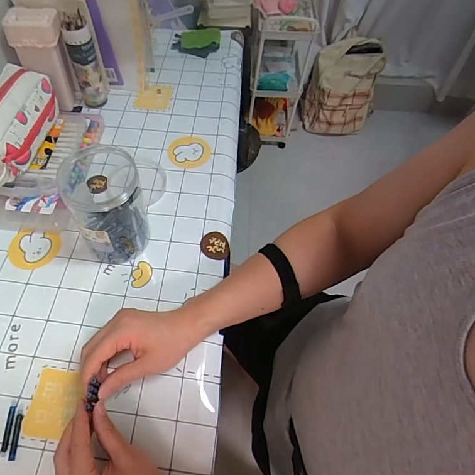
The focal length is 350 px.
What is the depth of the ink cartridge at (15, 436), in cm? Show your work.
Edges: (20, 411), (10, 461)
Actual size: about 5.8 cm
Apparent size = sqrt((20 - 10)^2 + (461 - 411)^2) = 51 px
Depth = focal length * actual size / apparent size = 350 * 5.8 / 51 = 39.8 cm
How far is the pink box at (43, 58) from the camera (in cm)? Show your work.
Edges: (36, 8), (60, 110)
Actual size: about 19.4 cm
Apparent size = sqrt((60 - 36)^2 + (110 - 8)^2) = 105 px
Depth = focal length * actual size / apparent size = 350 * 19.4 / 105 = 64.7 cm
